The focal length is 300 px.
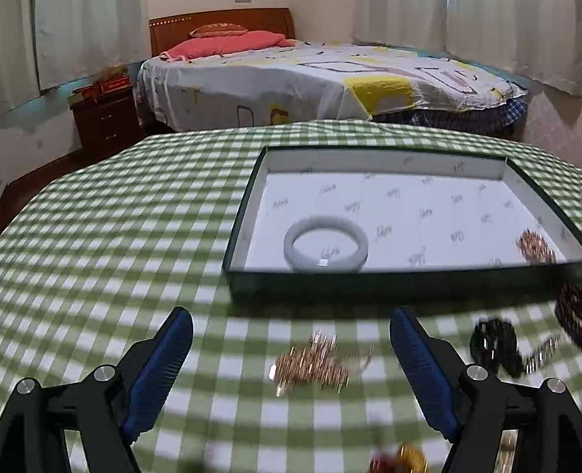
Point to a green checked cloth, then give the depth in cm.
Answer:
(94, 260), 24.9 cm

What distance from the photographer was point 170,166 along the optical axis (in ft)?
1.327

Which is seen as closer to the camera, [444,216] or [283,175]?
[444,216]

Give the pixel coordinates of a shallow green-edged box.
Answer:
(410, 280)

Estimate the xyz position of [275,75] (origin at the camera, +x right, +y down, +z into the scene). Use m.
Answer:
(-0.039, -0.412, 0.700)

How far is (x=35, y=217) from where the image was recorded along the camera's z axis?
32.1cm

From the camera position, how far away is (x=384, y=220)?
0.278 metres

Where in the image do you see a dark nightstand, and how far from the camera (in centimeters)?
(104, 117), 162.7 centimeters

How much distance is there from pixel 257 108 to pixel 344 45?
1.611 meters

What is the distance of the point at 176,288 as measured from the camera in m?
0.221

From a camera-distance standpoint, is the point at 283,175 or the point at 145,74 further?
the point at 145,74

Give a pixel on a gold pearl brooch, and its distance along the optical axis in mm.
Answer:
(535,246), 216 mm

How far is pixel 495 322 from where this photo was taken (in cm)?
16.8

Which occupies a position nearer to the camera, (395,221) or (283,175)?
(395,221)

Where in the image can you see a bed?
(316, 82)

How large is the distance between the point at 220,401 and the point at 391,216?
221mm

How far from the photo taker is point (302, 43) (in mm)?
2227

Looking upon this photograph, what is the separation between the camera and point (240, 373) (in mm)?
165

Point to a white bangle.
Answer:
[326, 243]

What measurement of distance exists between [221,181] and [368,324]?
24.6 cm

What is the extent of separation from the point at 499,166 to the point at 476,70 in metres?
1.371

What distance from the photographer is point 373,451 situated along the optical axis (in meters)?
0.123

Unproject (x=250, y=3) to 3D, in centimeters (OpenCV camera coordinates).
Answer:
(-37.1, -210.1, 213.2)
